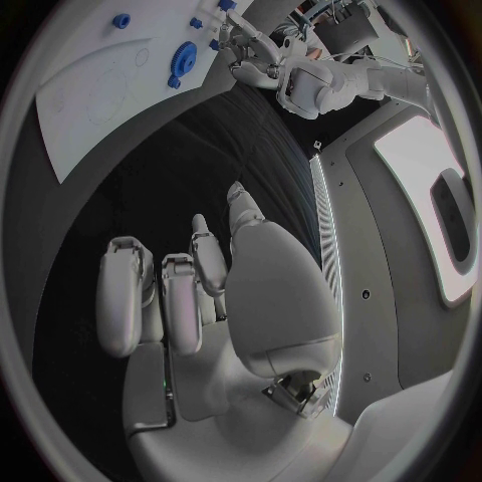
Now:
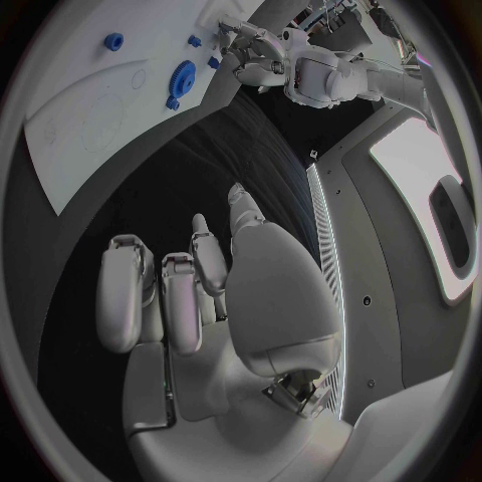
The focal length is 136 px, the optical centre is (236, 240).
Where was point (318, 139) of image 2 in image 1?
[323, 130]
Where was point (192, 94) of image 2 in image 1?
[193, 75]
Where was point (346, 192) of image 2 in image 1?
[349, 184]
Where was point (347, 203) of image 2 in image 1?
[350, 196]
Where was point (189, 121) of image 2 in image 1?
[190, 102]
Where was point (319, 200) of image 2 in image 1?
[322, 191]
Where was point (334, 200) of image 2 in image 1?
[337, 192]
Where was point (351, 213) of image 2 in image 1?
[354, 206]
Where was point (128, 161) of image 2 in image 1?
[129, 136]
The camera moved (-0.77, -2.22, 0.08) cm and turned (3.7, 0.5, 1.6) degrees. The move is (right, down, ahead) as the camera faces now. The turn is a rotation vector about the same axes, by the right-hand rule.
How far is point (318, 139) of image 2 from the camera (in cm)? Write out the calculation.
Match in image 1: (323, 130)
Lens distortion: too large to triangulate
Depth by eye ≈ 253.6 cm
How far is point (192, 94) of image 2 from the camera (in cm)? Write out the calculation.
Match in image 1: (193, 75)
Lens distortion: too large to triangulate
Depth by eye ≈ 23.1 cm
